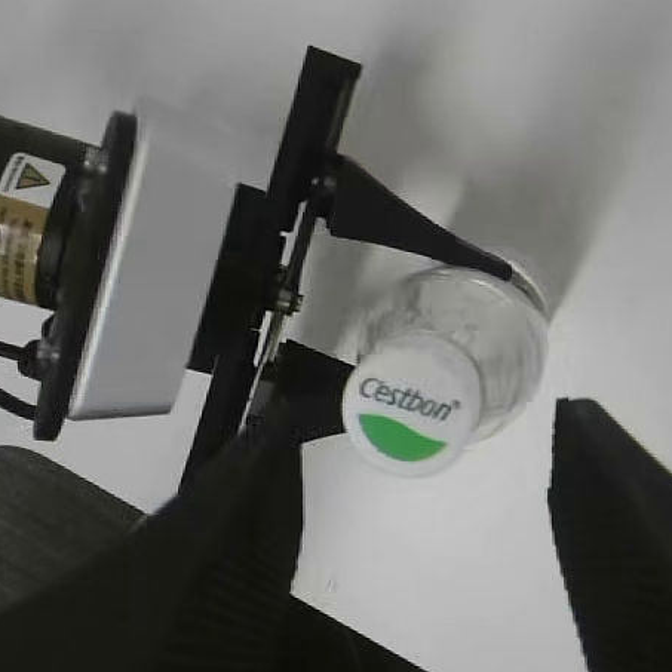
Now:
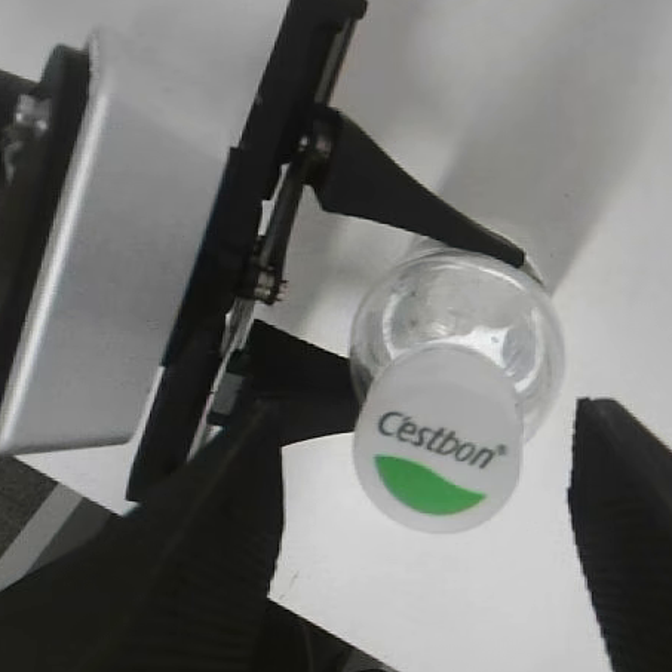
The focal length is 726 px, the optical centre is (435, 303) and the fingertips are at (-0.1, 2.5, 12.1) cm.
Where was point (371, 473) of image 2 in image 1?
[355, 428]
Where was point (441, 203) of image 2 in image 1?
[437, 228]
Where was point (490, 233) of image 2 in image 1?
[480, 251]
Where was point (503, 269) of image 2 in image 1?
[487, 279]
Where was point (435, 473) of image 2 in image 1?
[406, 426]
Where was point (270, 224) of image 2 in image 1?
[293, 252]
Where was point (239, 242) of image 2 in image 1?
[261, 262]
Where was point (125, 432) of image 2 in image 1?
[168, 402]
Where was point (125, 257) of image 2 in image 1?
[161, 257]
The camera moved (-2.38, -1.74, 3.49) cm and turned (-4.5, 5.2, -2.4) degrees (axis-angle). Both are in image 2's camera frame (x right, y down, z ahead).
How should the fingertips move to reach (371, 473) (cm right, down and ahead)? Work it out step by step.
Match in image 1: (355, 428)
Lens distortion: small
Corrected for the turn = (355, 428) rotated by (4.5, -5.2, 2.4) degrees = (285, 366)
Parallax in y = 366 − 473 = -107 px
Pixels from centre = 366 − 303 = 63 px
Depth = (focal length × move down − pixels from centre × move ahead) / parallax = (726 × (-1.74) − 63 × 3.49) / (-107) = (-1263.24 − 219.87) / (-107) = -1483.11 / (-107) = 13.9 cm
Right of the camera = (x − centre x) × depth / focal length = (371 − 435) × 13.9 / 726 = -1.2 cm
Down from the camera = (y − centre y) × depth / focal length = (473 − 303) × 13.9 / 726 = 3.3 cm
Offset = (right, down, depth) − fingertips = (-1.2, 3.3, 13.9) − (-0.1, 2.5, 12.1) = (-1.1, 0.8, 1.8) cm
Would the fingertips close on that exact spot? maybe
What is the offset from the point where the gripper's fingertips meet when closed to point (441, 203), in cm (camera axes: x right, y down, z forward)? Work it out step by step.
Match in image 1: (437, 228)
Lens distortion: small
Corrected for the turn = (437, 228) rotated by (4.5, -5.2, 2.4) degrees = (375, 168)
Parallax in x = 375 − 441 = -66 px
Pixels from centre = 375 − 435 = -60 px
Depth = (focal length × move right − pixels from centre × move ahead) / parallax = (726 × (-2.38) − (-60) × 3.49) / (-66) = (-1727.88 − (-209.4)) / (-66) = -1518.48 / (-66) = 23.0 cm
Right of the camera = (x − centre x) × depth / focal length = (441 − 435) × 23.0 / 726 = 0.2 cm
Down from the camera = (y − centre y) × depth / focal length = (203 − 303) × 23.0 / 726 = -3.2 cm
Offset = (right, down, depth) − fingertips = (0.2, -3.2, 23.0) − (-0.1, 2.5, 12.1) = (0.3, -5.7, 10.9) cm
Would the fingertips close on that exact spot? no
